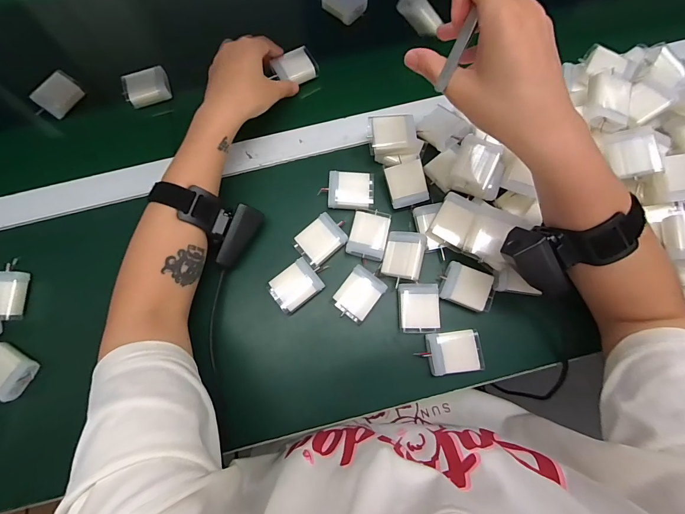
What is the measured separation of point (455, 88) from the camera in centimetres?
24.7

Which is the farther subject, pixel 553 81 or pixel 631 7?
pixel 631 7

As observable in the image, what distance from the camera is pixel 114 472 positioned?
0.631 feet

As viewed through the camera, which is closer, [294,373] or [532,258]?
[532,258]

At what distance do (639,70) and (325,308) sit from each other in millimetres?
438

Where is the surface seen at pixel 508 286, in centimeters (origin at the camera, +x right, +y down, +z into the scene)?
(17.5, 3.1, 35.8)

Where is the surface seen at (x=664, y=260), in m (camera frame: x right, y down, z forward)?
(0.266, 0.003, 0.280)

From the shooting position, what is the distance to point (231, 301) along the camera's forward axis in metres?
0.36

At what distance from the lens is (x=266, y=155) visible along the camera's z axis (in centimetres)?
41.3

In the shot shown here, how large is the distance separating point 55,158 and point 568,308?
1.13 metres

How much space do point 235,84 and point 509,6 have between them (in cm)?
25.1

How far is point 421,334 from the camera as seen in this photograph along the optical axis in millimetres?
359

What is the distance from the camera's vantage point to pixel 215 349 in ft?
1.14

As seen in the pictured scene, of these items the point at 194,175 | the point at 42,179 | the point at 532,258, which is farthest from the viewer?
the point at 42,179

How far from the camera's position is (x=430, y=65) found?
25.8 cm

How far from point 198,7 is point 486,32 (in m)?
1.42

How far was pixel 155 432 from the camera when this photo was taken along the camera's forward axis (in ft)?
0.70

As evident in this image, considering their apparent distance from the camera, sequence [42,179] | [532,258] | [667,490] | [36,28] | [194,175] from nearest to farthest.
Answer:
[667,490] → [532,258] → [194,175] → [42,179] → [36,28]

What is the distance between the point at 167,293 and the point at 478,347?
30.3cm

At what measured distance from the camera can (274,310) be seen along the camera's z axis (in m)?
0.37

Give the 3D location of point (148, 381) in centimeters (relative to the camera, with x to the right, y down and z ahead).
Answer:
(-13.4, 8.6, 23.5)

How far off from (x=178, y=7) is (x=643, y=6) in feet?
5.90
